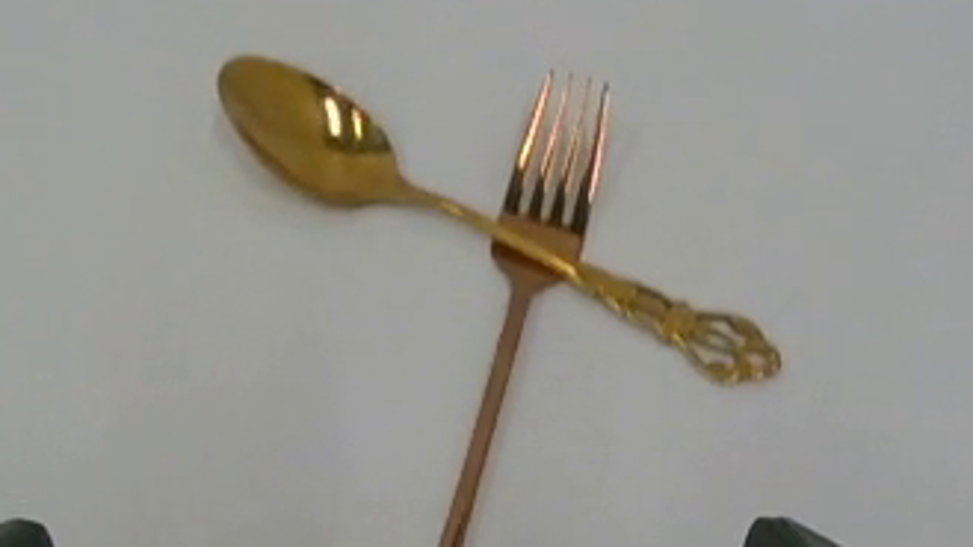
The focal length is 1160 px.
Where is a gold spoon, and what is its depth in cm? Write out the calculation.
Location: (297, 122)
Edges: (219, 84), (745, 380)
Apparent size = √((745 − 219)² + (380 − 84)²) = 604 px
Real size ≈ 15.6 cm
Distance from the camera = focal length × real size ÷ apparent size = 1160 × 15.6 ÷ 604 = 30.0 cm
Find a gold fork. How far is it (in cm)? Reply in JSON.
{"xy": [560, 161], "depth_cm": 31.9}
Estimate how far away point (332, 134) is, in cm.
30.5
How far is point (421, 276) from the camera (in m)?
0.30
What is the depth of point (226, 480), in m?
0.27
